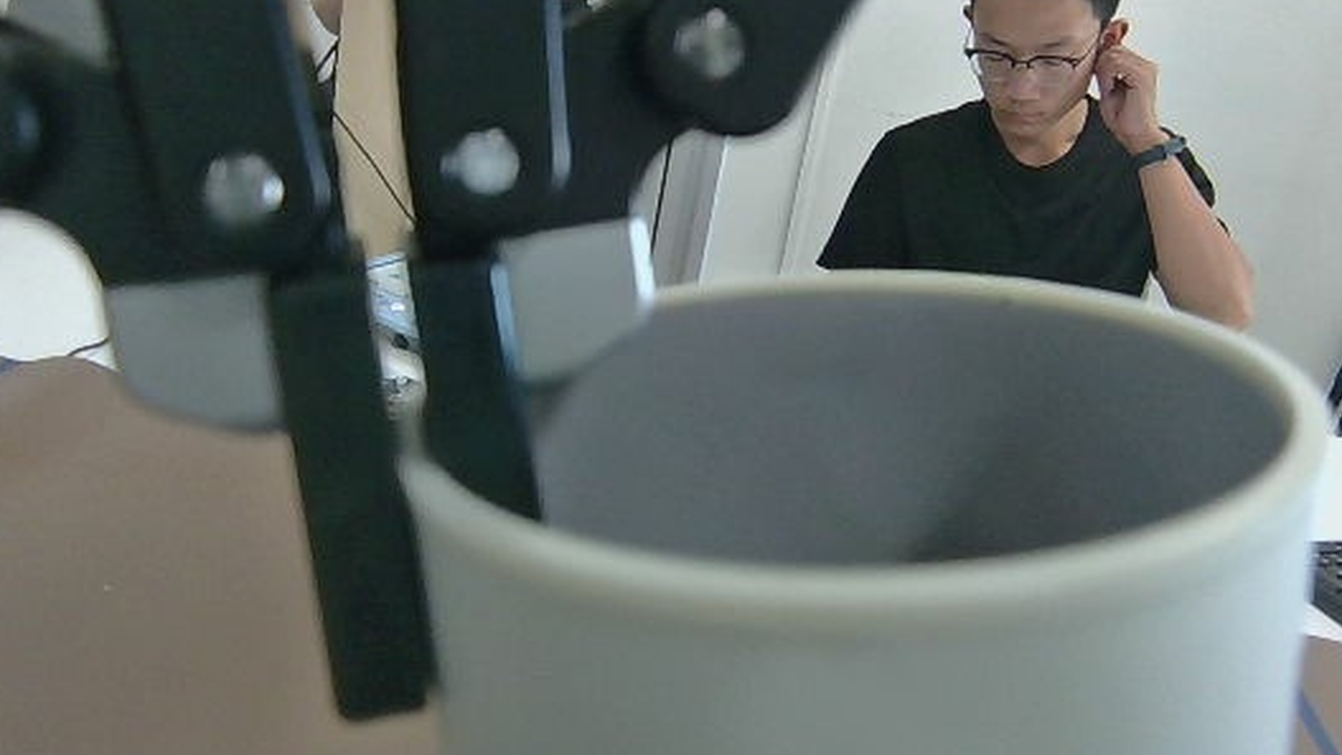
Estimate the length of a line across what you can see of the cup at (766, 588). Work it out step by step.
Physical span: about 6.9 cm
Opposite edges: (430, 588), (1305, 588)
Span in pixels = 1305 - 430 = 875 px
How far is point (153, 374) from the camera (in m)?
0.10
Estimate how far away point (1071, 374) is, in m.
0.13
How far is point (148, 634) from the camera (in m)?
0.53
